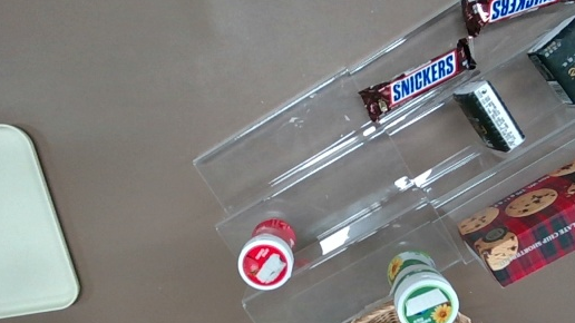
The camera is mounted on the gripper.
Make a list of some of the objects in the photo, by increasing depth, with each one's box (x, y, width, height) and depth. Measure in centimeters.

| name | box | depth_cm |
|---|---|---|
| white bottle red lid | [237, 218, 58, 72] | 41.2 |
| chocolate bar | [454, 81, 71, 72] | 43.3 |
| chocolate bar | [359, 39, 117, 84] | 49.0 |

